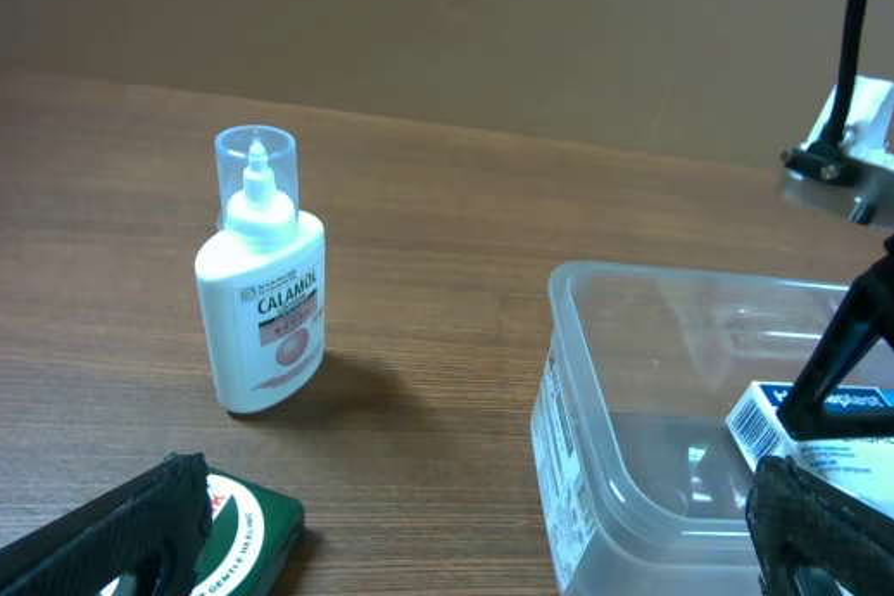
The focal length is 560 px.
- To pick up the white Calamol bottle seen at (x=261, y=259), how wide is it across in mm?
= 57
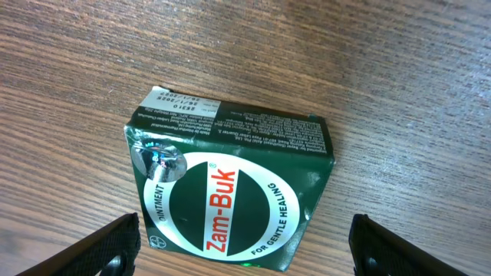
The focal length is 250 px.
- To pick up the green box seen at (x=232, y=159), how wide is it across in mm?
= 58
